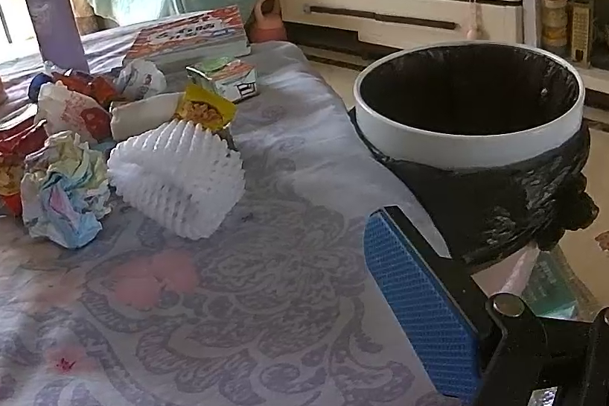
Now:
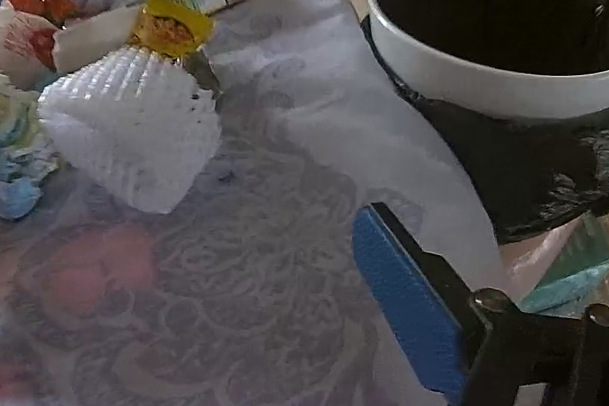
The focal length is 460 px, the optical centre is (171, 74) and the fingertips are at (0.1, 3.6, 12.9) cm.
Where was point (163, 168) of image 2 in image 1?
[205, 206]
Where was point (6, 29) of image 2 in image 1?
[63, 103]
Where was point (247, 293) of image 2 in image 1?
[268, 287]
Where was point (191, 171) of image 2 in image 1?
[223, 211]
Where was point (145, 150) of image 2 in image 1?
[193, 192]
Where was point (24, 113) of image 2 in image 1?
[91, 165]
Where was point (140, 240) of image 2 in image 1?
[184, 259]
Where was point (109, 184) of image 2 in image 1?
[161, 219]
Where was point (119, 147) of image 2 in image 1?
[173, 190]
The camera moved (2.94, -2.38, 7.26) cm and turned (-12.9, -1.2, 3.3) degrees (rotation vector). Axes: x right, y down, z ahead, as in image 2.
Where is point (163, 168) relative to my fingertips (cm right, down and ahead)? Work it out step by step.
Same point in image 1: (205, 206)
Lens distortion: small
Without the rotation = (205, 206) rotated by (12.9, 1.2, -3.3) degrees = (218, 97)
Parallax in y = 97 − 168 = -71 px
Pixels from centre = 97 − 74 = 23 px
Depth = (focal length × move down − pixels from centre × move ahead) ÷ parallax = (460 × (-2.38) − 23 × 7.26) ÷ (-71) = (-1094.8 − 166.98) ÷ (-71) = -1261.78 ÷ (-71) = 17.8 cm
Right of the camera = (x − centre x) × depth ÷ focal length = (163 − 171) × 17.8 ÷ 460 = -0.3 cm
Down from the camera = (y − centre y) × depth ÷ focal length = (168 − 74) × 17.8 ÷ 460 = 3.6 cm
From the fingertips = (right, down, depth) − fingertips = (-0.3, 3.6, 17.8) − (0.1, 3.6, 12.9) = (-0.4, 0.0, 4.9) cm
Would the fingertips close on that exact spot? no
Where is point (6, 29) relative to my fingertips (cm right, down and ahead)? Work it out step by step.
Same point in image 1: (63, 103)
Lens distortion: too large to triangulate
Depth ≈ 29.6 cm
Right of the camera ≈ -11.2 cm
Down from the camera ≈ -3.1 cm
From the fingertips = (right, down, depth) − fingertips = (-11.2, -3.1, 29.6) − (0.1, 3.6, 12.9) = (-11.3, -6.7, 16.7) cm
Would the fingertips close on that exact spot? no
